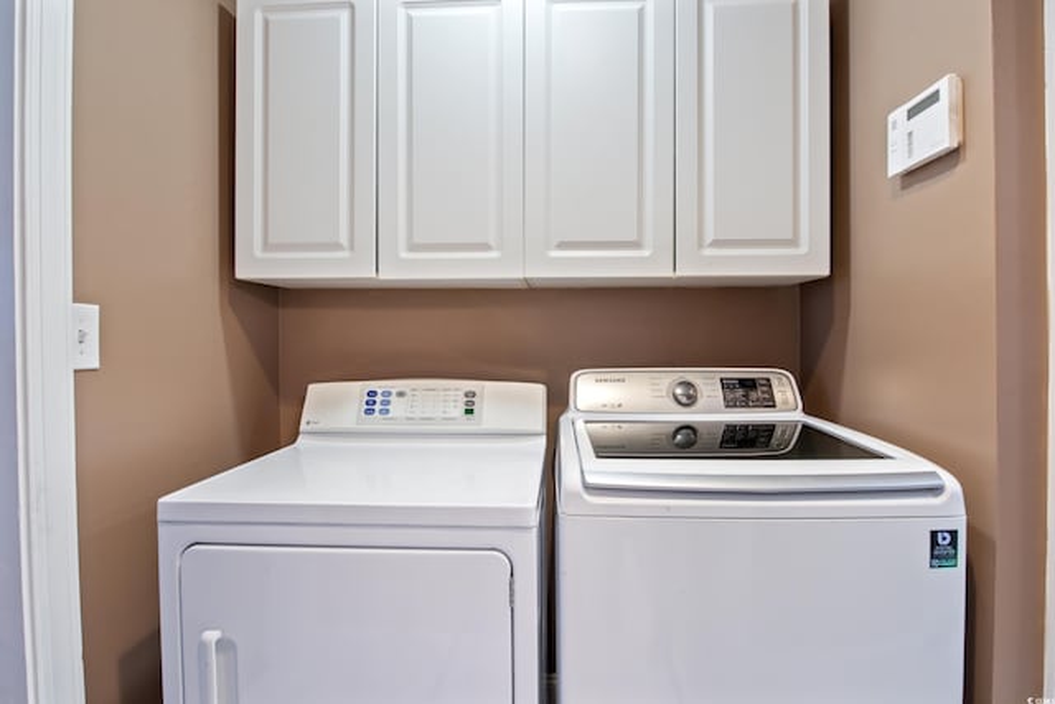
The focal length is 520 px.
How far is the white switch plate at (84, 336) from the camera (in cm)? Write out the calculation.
Edge pixels: (85, 303), (85, 370)
Actual size: about 12.7 cm
Size in the image = 370 - 303 = 67 px
Distance from the camera = focal length * actual size / size in the image = 520 * 12.7 / 67 = 98.6 cm
